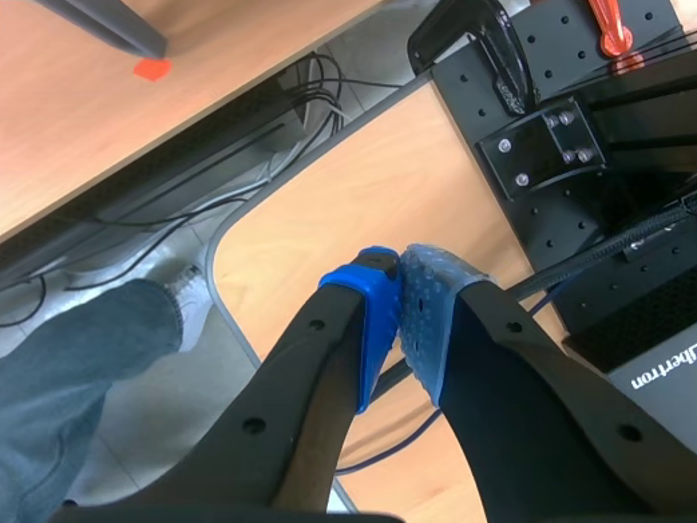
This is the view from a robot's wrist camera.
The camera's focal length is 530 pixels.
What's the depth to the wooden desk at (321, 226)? About 431 mm from the camera.
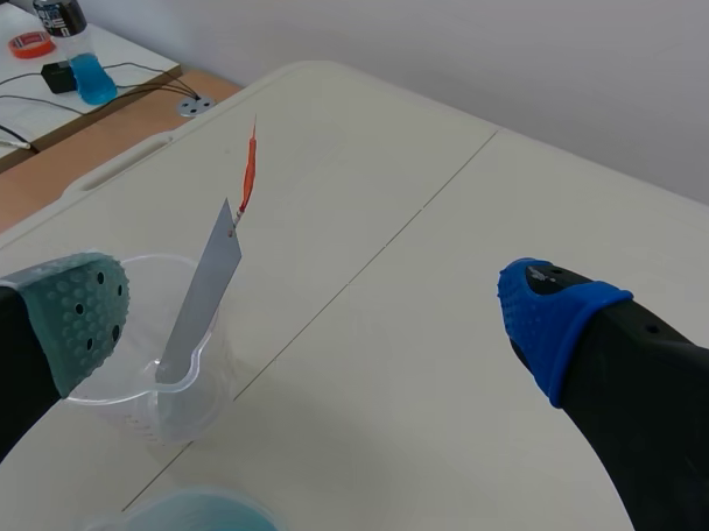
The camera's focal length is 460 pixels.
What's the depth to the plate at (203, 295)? About 241 mm from the camera.
